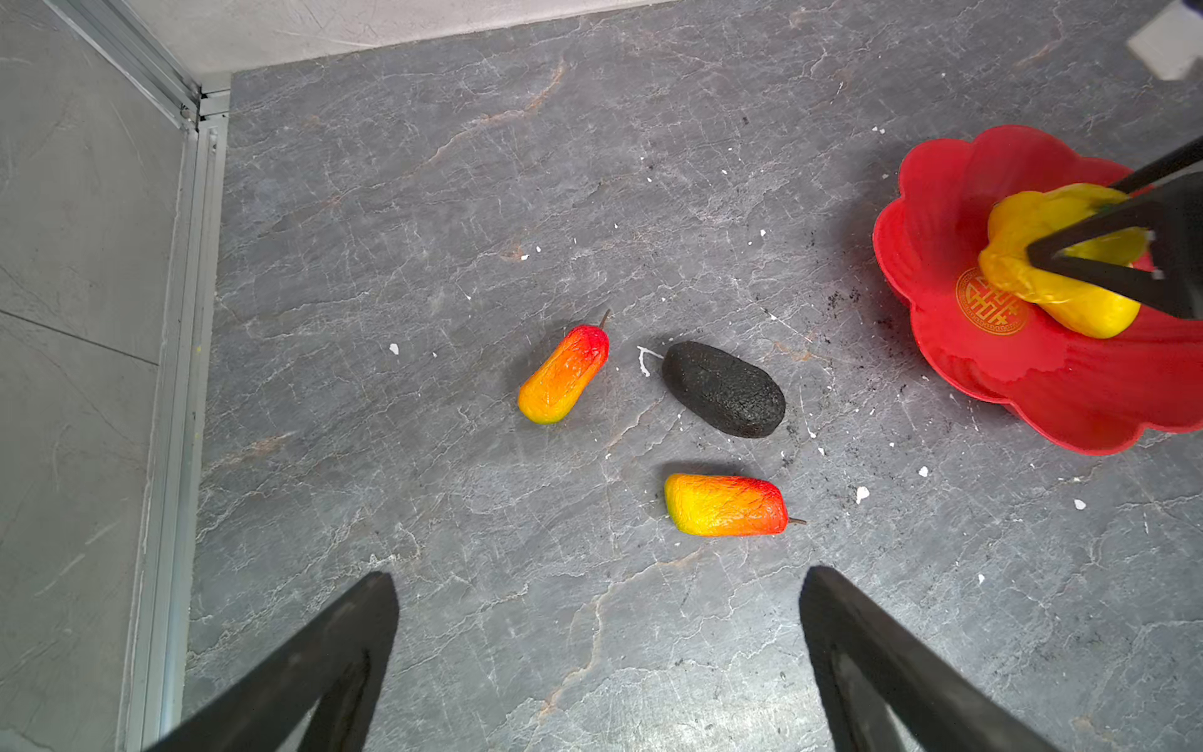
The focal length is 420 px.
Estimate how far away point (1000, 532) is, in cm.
30.3
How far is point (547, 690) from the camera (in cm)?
27.7
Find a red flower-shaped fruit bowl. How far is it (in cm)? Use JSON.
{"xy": [1088, 390], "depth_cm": 31.5}
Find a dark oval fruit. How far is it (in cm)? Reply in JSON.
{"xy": [733, 395], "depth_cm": 29.2}
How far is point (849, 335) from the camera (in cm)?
34.9
